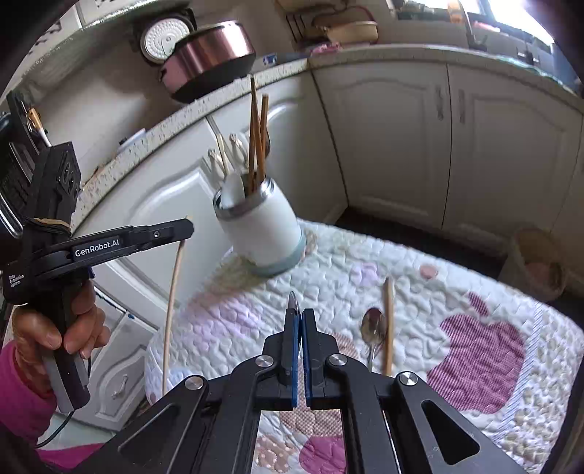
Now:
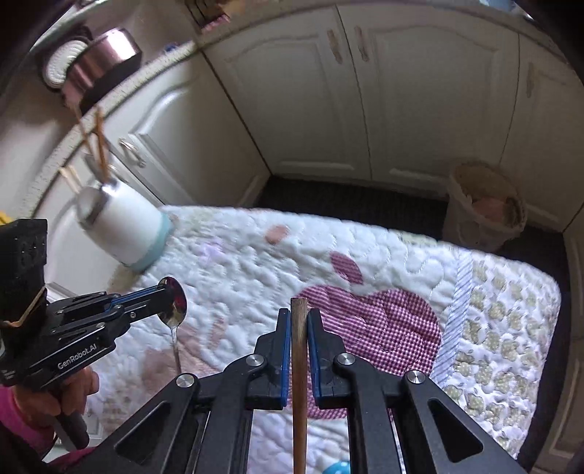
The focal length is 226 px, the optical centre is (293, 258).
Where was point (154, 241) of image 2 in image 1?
[294, 250]
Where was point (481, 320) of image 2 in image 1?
[544, 348]
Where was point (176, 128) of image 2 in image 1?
[282, 141]
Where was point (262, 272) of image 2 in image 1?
[417, 299]
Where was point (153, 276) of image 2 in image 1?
[286, 283]
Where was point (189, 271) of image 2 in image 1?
[342, 287]
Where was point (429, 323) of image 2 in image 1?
[519, 347]
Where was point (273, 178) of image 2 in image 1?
[348, 209]
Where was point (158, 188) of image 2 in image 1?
hidden
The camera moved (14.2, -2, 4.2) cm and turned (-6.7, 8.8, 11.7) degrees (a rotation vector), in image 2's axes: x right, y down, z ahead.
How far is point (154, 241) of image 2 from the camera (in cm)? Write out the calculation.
Same point in image 1: (294, 250)
Lens distortion: too large to triangulate
Estimated depth ~ 27.4 cm
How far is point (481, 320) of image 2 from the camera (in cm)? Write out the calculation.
Same point in image 1: (544, 348)
Lens distortion: too large to triangulate
Estimated depth ~ 12.8 cm
